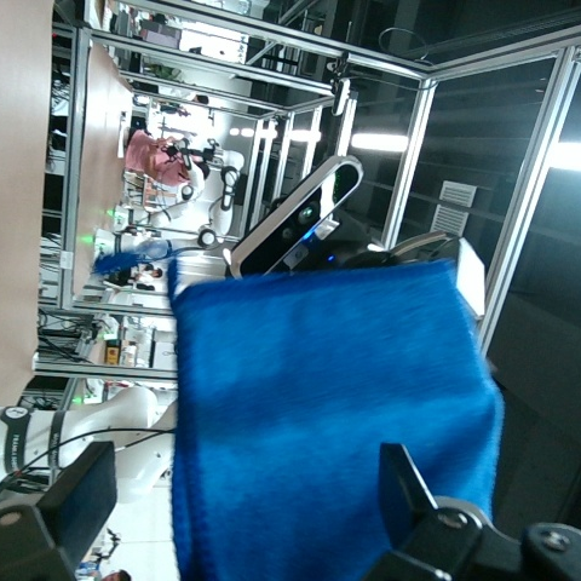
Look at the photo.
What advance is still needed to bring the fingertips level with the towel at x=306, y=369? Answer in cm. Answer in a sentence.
Counting only the direction the gripper points, the towel at x=306, y=369 is ahead of the jaw tips by 1.7 cm.

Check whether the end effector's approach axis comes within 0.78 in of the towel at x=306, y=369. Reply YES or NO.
NO

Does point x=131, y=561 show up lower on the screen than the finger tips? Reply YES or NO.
YES.

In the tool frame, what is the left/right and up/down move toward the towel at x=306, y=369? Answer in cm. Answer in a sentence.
In the gripper's frame, pointing the fingers straight at the towel at x=306, y=369 calls for a shift of 2.1 cm to the right and 3.3 cm up.

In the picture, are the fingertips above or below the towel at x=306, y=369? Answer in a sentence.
In the picture, the fingertips are below the towel at x=306, y=369.

